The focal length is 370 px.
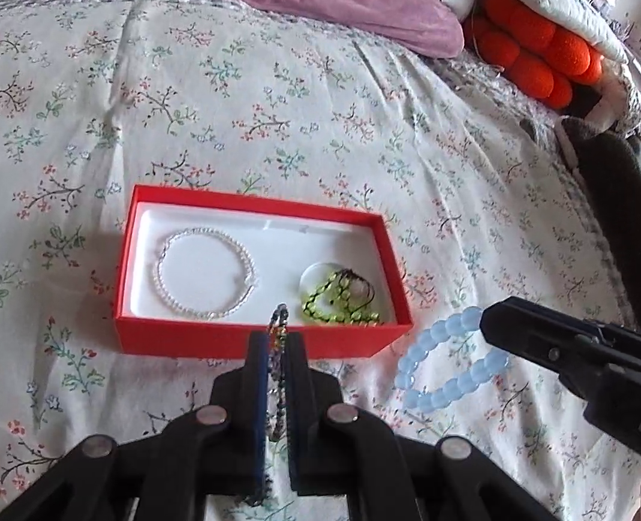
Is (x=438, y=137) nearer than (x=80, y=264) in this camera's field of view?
No

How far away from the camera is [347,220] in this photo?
27.3cm

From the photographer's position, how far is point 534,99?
0.776 metres

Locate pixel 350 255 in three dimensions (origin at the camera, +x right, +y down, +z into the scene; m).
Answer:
(0.022, -0.004, 0.269)

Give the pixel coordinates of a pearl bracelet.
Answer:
(203, 281)

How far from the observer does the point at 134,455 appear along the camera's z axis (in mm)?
65

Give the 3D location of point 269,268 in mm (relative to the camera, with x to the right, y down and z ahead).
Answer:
(-33, 5, 240)

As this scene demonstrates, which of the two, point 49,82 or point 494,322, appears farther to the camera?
point 49,82

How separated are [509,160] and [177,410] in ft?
1.751

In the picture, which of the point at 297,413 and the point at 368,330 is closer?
the point at 297,413

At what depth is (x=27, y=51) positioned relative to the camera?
0.253 meters

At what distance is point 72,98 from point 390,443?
37.4cm

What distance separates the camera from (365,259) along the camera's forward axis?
0.271m

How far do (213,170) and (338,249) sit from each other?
12.8 centimetres

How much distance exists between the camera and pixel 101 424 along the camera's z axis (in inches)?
6.81

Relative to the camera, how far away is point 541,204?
0.475 meters

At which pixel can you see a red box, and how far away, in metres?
[146,338], 0.184 metres

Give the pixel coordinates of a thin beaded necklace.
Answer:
[276,383]

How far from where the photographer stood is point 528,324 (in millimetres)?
132

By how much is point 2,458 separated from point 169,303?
148 mm

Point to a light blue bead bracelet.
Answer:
(446, 368)

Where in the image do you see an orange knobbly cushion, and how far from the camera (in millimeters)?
[536,50], 688 millimeters
